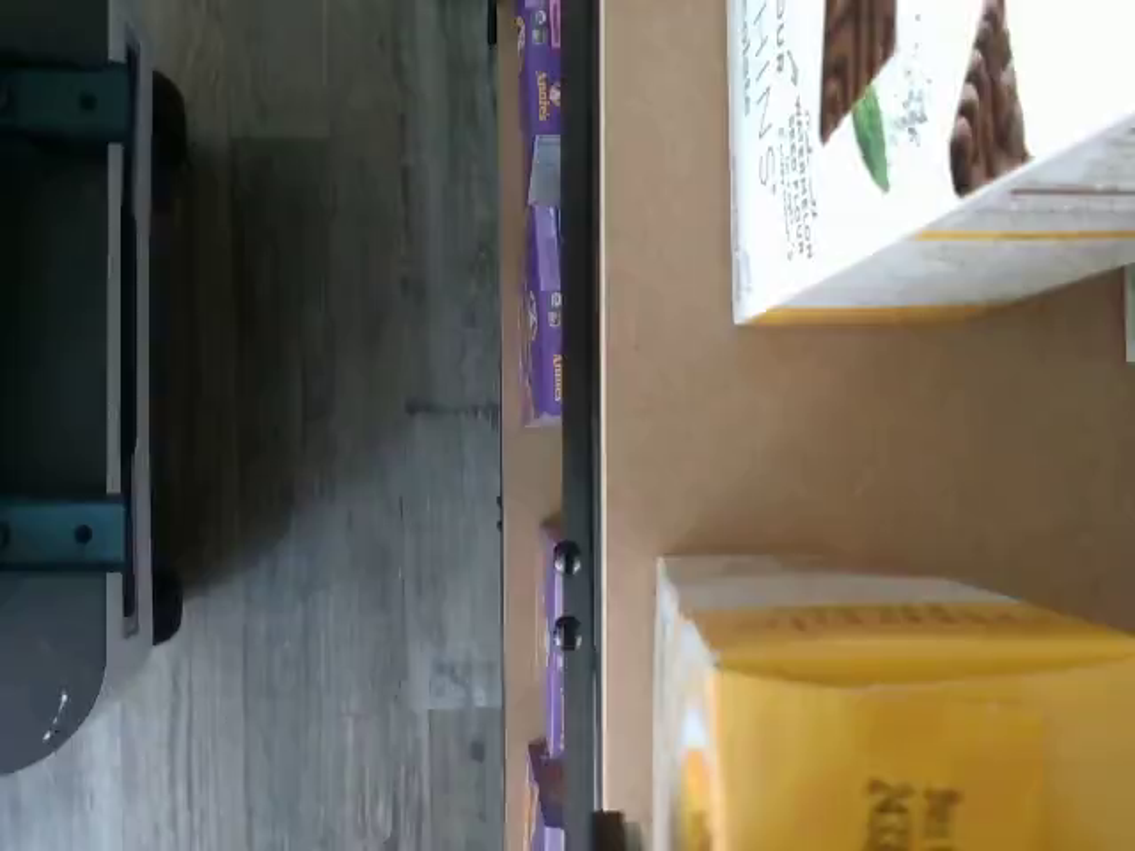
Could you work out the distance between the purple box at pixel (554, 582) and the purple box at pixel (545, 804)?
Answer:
16.2 cm
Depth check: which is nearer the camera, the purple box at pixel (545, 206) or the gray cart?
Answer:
The gray cart
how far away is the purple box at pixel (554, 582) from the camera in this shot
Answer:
69.5 cm
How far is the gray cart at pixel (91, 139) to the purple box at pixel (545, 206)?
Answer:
27.0 cm
